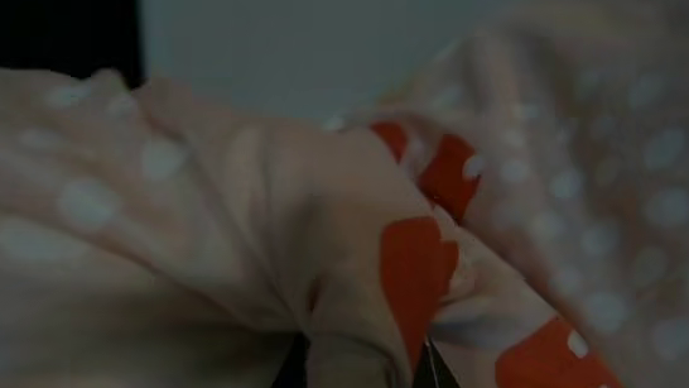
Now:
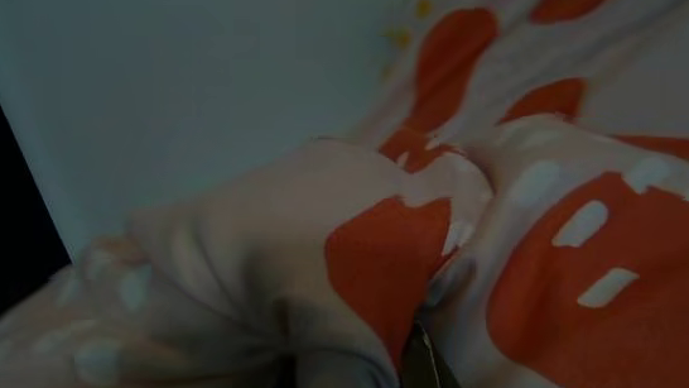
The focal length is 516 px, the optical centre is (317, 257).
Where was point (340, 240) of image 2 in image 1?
moved
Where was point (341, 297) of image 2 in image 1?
moved
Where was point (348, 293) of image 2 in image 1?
moved
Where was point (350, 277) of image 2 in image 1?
moved
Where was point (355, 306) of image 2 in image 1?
moved
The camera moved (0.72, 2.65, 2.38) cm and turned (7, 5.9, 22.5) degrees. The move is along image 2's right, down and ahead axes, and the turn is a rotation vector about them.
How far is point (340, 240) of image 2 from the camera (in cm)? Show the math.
Match in image 1: it moved, so can't triangulate
Depth: about 8.3 cm
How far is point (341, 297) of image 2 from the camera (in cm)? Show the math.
Match in image 1: it moved, so can't triangulate
Depth: about 7.8 cm
